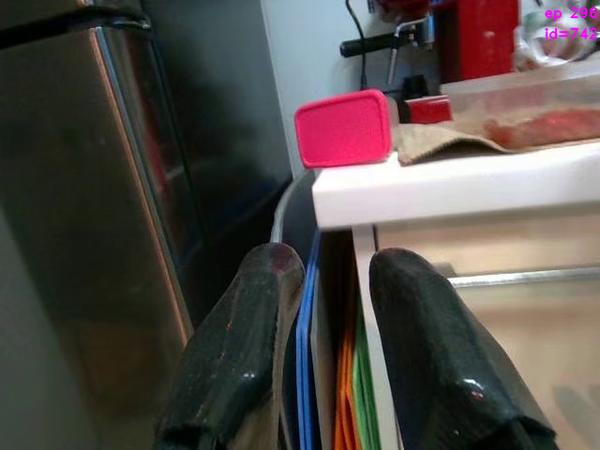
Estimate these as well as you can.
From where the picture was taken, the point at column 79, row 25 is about 10.9 inches away.
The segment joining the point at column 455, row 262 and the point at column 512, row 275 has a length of 1.9 inches.
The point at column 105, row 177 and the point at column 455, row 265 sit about 12.1 inches from each other.
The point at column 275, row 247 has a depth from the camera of 3.7 inches.
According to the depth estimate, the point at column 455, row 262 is 12.8 inches from the camera.
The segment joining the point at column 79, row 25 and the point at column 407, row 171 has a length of 10.8 inches.
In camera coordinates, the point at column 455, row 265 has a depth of 12.9 inches.
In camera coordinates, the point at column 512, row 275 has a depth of 12.6 inches.
